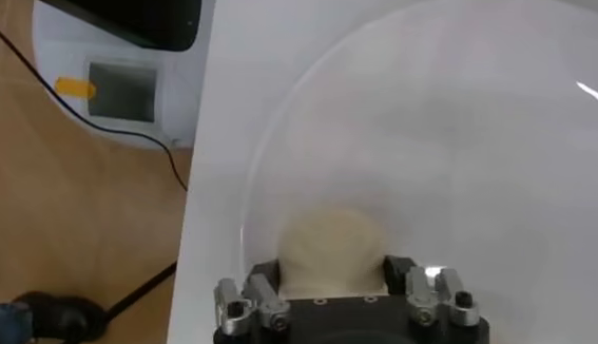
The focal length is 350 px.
Operator: Which one is deeper in the image, the spot at column 276, row 91 or the spot at column 161, row 120? Tell me briefly.
Robot: The spot at column 161, row 120, it's more distant.
Operator: Check whether the distance from the camera to the spot at column 350, row 174 is below 20 inches. Reply YES or NO.
Robot: YES.
Operator: Tell me: the spot at column 323, row 327 or the spot at column 408, row 145, which is nearer the camera? Tell me briefly.
Robot: the spot at column 323, row 327
Operator: Is the camera more than 20 inches away from the spot at column 338, row 283? Reply YES or NO.
Robot: NO.
Operator: In this picture, how far from the camera is the spot at column 590, row 267? Roughly is fine. Tell me briefly.
Robot: Looks like 9 inches.
